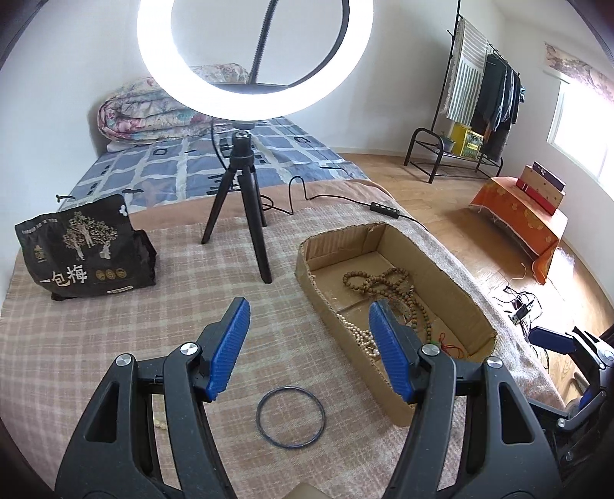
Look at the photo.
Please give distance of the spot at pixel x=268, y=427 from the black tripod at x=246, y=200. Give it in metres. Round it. around 0.27 m
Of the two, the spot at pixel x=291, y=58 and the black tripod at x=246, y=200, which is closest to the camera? the black tripod at x=246, y=200
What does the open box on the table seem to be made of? Brown cardboard
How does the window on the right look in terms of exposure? Overexposed, nearly pure white
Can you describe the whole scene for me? Black robot grippers with blue tips reach over a table covered with a checked cloth, where there are an open box of beaded strands, a dark printed pouch, a thin dark ring and a ring light on a stand. Behind the table is a bed with blue patterned bedding and folded quilts. Clothes hang on a rack at the back right, near a small table with an orange cover and a bright window.
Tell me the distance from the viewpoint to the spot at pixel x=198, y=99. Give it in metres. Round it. around 0.19 m
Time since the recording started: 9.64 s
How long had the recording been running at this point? The recording had been running for 9.64 s.
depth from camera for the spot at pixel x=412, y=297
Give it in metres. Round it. around 0.31 m
